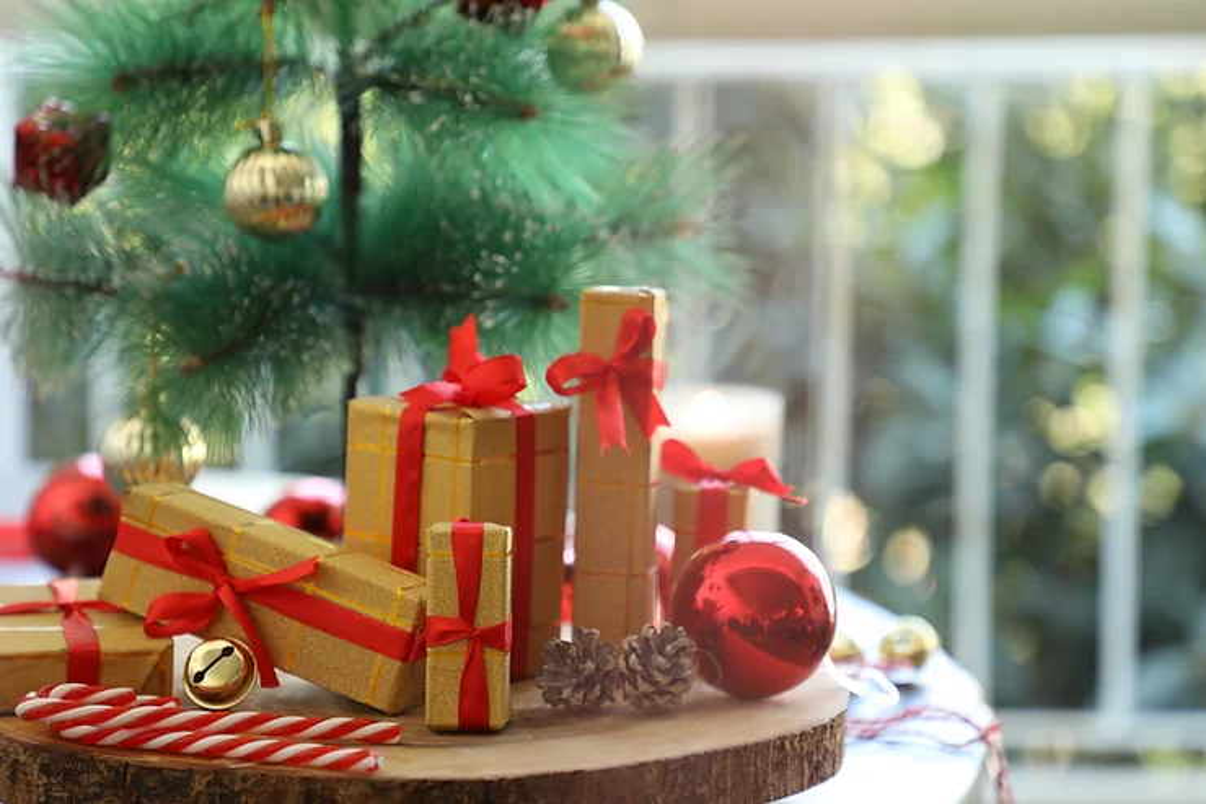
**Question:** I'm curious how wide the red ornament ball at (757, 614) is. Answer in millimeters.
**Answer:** 61

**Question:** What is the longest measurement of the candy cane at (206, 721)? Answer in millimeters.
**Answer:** 133

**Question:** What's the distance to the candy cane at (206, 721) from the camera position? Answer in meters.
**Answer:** 0.734

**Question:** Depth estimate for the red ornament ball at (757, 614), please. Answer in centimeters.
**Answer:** 78.8

